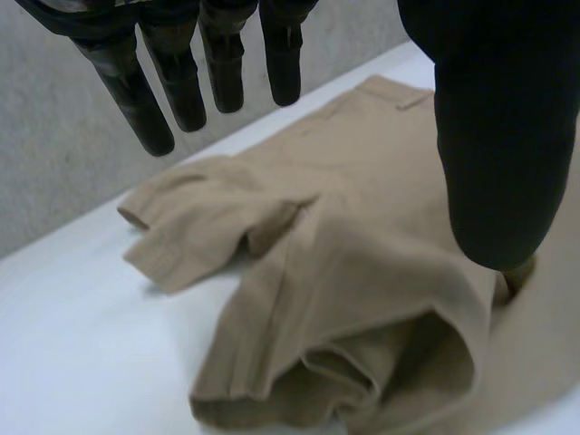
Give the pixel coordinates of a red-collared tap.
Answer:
not in view
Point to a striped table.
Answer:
not in view
What's the depth of the spot at (69, 44) in this frame? Roughly is fine. Say it as you would aloud.
Answer:
five hundred eighty-five millimetres
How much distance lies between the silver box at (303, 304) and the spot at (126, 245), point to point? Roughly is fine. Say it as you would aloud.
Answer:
no silver box visible
